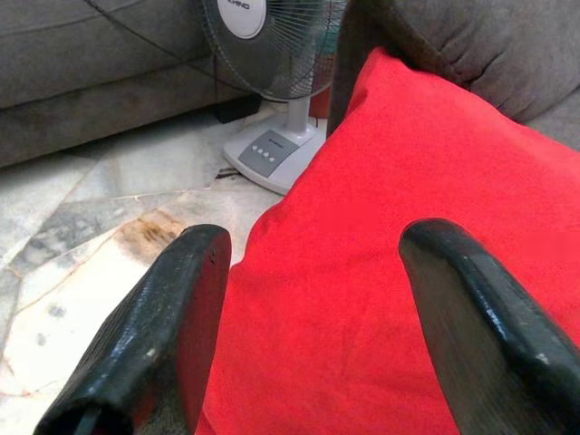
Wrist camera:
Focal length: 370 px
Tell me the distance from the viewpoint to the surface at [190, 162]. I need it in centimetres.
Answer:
Roughly 90.0 centimetres from the viewpoint.
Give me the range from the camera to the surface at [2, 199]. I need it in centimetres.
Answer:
Around 77.9 centimetres.
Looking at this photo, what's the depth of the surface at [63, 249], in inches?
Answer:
28.2 inches or so.
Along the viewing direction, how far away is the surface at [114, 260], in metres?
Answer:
It's roughly 0.713 metres from the lens.
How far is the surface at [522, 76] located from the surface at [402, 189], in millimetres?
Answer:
Looks like 149 millimetres.
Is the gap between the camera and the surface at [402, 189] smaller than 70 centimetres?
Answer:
yes
